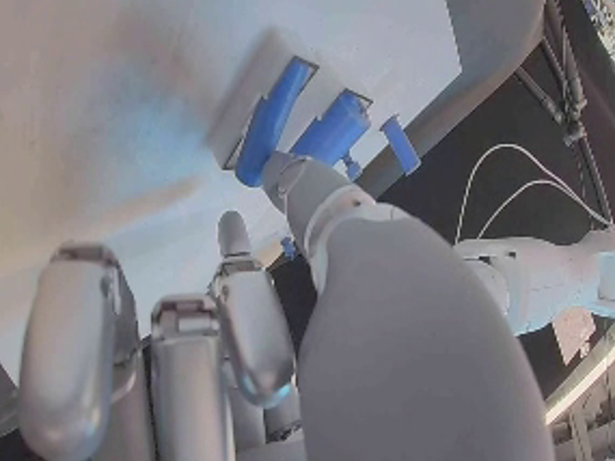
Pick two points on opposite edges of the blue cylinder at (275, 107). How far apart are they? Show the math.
Actual span ≈ 4.9 cm
Edges: (241, 180), (299, 59)
Apparent span = √((299 - 241)² + (180 - 59)²) = 134 px
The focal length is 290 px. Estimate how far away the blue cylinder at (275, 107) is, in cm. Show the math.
Depth = focal length · actual span / apparent span = 290 · 4.9 / 134 = 10.6 cm
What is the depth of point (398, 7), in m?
0.120
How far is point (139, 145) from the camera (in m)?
0.095
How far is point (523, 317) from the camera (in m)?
0.313
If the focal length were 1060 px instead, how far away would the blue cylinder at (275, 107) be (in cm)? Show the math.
Depth = focal length · actual span / apparent span = 1060 · 4.9 / 134 = 38.8 cm
